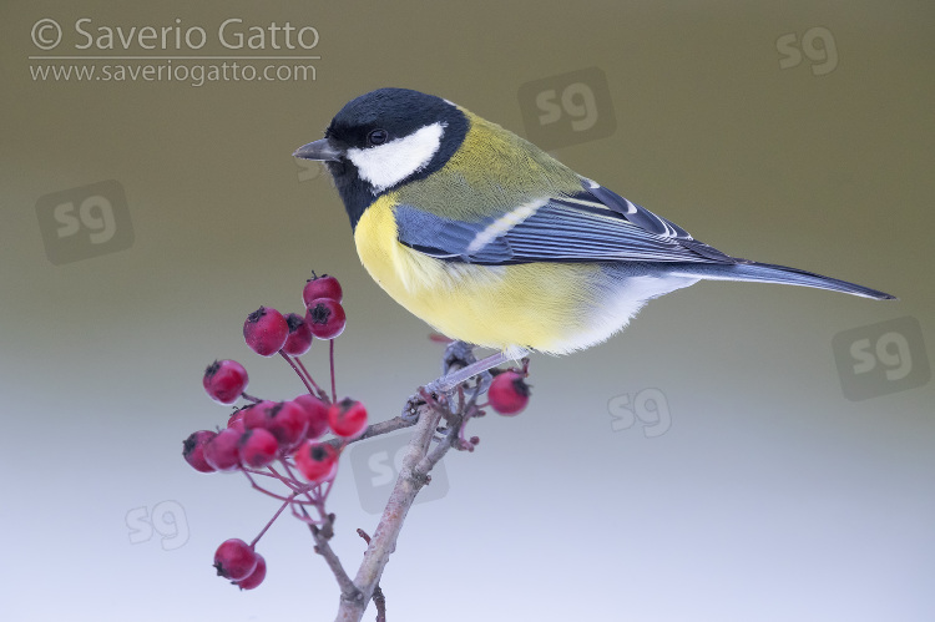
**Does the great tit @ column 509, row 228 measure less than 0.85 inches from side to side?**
no

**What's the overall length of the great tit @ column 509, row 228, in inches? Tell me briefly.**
Judging from the image, the great tit @ column 509, row 228 is about 5.9 inches long.

